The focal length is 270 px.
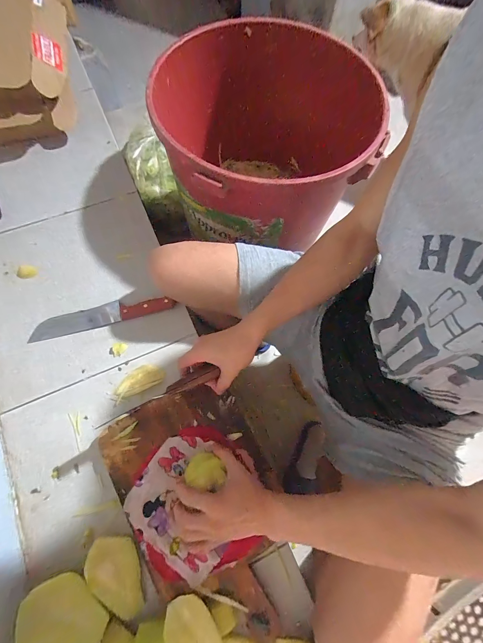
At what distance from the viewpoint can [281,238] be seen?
1.933 ft

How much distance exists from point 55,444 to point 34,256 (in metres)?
0.403

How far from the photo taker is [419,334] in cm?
29.8

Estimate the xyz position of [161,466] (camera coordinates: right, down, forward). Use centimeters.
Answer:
(-13.1, 23.9, 44.0)

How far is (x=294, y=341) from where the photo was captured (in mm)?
518

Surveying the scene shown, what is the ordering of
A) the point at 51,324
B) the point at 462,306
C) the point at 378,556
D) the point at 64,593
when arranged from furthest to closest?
the point at 51,324, the point at 64,593, the point at 378,556, the point at 462,306

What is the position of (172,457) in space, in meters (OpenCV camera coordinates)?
(-0.116, 0.230, 0.449)

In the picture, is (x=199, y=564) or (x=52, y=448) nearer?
(x=199, y=564)

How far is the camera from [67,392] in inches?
19.85

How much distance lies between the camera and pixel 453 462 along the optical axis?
39.3 cm

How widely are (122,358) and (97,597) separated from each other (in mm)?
359

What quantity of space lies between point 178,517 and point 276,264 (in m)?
0.415

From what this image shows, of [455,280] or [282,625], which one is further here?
[282,625]

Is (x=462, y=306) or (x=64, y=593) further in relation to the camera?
(x=64, y=593)

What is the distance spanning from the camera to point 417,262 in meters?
0.296

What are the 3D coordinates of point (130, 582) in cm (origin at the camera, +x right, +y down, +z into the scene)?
(-16.6, 39.0, 39.9)

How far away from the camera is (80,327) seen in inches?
21.37

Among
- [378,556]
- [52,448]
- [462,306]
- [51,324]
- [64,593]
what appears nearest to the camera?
[462,306]

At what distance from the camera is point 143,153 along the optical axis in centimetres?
92.3

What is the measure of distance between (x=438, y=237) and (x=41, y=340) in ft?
2.182

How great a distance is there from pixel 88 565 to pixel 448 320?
576mm

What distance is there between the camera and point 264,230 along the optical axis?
0.556 m

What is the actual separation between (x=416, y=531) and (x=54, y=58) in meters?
1.085
